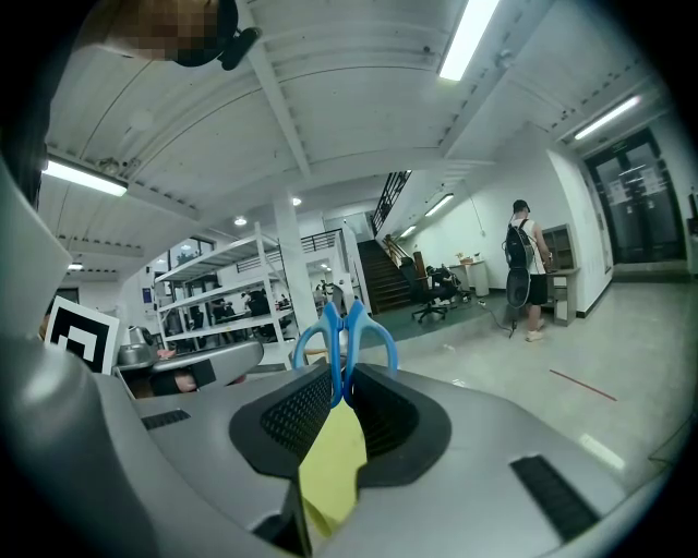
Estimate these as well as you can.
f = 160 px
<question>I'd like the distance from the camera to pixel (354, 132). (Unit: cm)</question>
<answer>That's 147.0 cm.</answer>
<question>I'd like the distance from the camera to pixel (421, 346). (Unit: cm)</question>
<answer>That's 192.0 cm.</answer>
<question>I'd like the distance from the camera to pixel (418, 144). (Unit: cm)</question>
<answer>That's 176.2 cm.</answer>
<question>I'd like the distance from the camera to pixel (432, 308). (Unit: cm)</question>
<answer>That's 252.0 cm.</answer>
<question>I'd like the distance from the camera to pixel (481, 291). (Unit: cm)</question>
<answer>That's 284.7 cm.</answer>
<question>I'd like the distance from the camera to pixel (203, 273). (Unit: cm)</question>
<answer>That's 185.2 cm.</answer>
